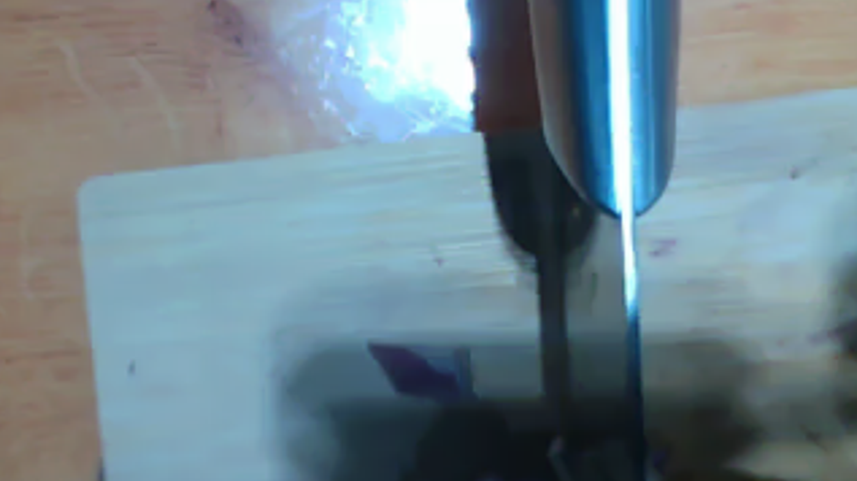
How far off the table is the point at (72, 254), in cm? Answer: 0.0 centimetres
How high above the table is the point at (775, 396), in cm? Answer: 1.5 centimetres
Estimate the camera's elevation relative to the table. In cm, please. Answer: 27.7 centimetres
